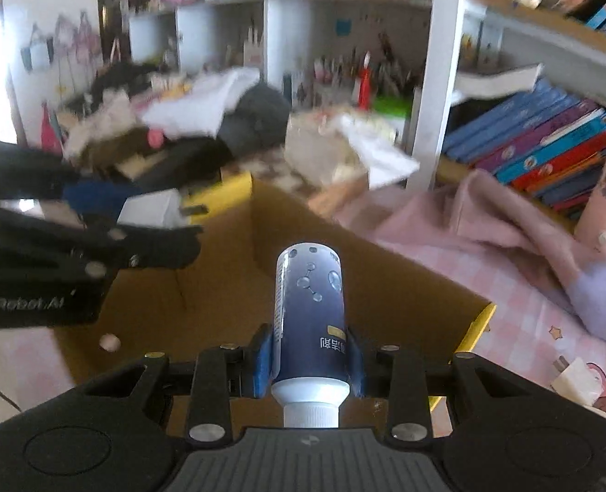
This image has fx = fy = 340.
Quick one: the spot at [579, 121] or the spot at [107, 316], which is farther out from the camera? The spot at [579, 121] is deeper.
How far do you reckon the spot at [167, 21] is from the spot at [567, 167]? Somewhere around 1.330 m.
What's the camera's distance to the spot at [260, 184]? Its depth is about 0.303 m.
i need the depth for the spot at [385, 444] Approximately 0.054 m.
Do you think the spot at [167, 21] or the spot at [567, 167] is closer to the camera? The nearer one is the spot at [567, 167].
how far apart the spot at [260, 184] and the spot at [385, 444] 0.270 m
Is the camera more than 0.2 m away from the spot at [102, 270]? No
